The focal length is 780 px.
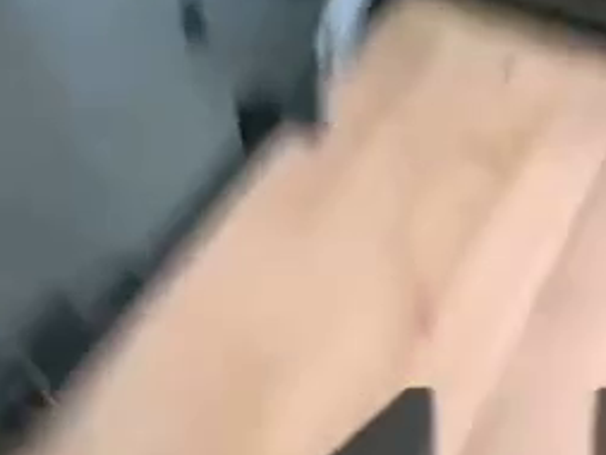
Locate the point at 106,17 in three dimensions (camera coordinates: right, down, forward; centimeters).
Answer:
(-47.1, -51.7, 210.0)

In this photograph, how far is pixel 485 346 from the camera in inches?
16.47

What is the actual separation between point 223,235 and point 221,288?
0.127 feet

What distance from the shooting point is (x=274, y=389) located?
41.7 centimetres

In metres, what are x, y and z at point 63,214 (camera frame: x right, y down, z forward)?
(-0.472, -0.022, 1.697)

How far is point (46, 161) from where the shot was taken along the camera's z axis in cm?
180.2

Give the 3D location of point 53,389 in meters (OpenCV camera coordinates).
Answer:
(-0.122, 0.082, 0.412)

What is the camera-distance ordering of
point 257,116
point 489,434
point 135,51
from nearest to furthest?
1. point 489,434
2. point 257,116
3. point 135,51

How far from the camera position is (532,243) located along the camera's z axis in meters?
0.46

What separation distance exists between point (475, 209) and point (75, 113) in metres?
1.55

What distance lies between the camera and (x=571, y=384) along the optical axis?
0.40 metres

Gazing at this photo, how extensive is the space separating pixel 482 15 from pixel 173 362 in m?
0.35

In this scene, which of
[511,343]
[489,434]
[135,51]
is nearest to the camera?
[489,434]

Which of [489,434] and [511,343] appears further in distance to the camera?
[511,343]

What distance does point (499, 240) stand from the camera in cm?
46.3

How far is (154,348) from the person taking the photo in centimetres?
44.3

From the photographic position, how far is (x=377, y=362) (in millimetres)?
420

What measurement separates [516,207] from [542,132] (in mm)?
70

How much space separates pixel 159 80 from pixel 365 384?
5.228 feet

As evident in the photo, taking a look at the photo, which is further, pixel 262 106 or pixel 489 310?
pixel 262 106

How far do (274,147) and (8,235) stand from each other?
4.205 feet

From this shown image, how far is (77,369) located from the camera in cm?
43.0

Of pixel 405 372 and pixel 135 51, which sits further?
pixel 135 51
